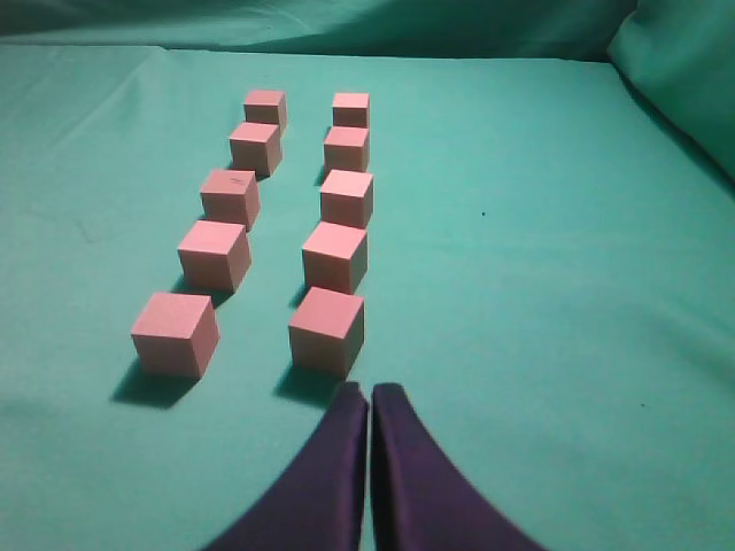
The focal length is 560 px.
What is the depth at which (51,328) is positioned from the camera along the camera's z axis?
295mm

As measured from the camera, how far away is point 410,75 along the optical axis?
60.5 cm

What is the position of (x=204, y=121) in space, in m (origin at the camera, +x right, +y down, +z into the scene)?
(-0.149, -0.121, 0.510)

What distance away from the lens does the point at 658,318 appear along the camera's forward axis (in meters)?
0.31

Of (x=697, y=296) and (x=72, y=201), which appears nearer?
(x=697, y=296)

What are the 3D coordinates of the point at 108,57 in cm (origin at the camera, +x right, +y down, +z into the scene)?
(-29.6, -22.3, 64.4)

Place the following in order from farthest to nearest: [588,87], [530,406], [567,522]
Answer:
1. [588,87]
2. [530,406]
3. [567,522]

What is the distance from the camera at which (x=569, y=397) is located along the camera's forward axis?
0.27m

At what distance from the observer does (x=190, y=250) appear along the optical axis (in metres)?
0.32

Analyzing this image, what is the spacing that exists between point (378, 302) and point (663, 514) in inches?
6.42

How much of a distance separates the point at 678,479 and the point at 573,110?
0.38 m

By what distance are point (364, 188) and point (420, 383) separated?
0.484 ft

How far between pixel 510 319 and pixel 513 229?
9.1cm

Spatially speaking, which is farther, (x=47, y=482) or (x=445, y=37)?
(x=445, y=37)

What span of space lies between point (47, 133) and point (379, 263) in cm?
33.9

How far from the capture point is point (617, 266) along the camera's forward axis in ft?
1.14

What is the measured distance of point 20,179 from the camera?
0.43 meters

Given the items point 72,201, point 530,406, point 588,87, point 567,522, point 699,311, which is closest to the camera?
point 567,522

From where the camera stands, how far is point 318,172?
44.0cm

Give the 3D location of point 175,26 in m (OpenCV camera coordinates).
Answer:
(-0.235, -0.275, 0.684)

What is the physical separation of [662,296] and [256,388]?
23.2 centimetres

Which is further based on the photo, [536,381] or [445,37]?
[445,37]

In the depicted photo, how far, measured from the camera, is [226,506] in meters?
0.23
